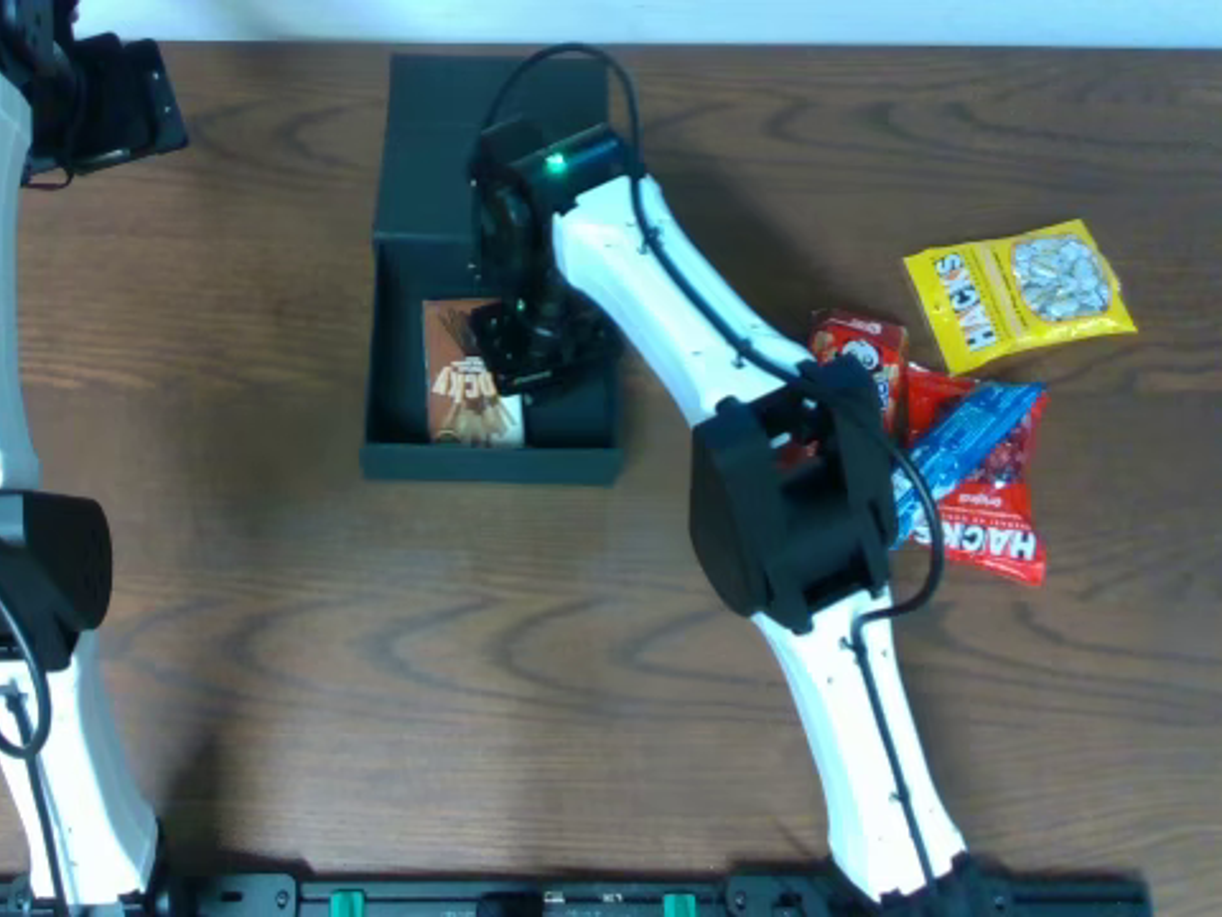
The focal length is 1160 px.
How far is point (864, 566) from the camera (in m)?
0.608
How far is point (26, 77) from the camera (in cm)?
52.8
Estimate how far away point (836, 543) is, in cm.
59.8
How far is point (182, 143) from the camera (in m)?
0.695
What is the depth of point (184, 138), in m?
0.695
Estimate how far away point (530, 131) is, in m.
0.777
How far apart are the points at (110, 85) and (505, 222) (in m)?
0.243
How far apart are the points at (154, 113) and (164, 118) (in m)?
0.007
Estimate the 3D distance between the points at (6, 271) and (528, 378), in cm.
40.5
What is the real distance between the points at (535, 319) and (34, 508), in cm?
40.9
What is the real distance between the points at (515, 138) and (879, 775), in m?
0.455
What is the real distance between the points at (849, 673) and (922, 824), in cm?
11.4
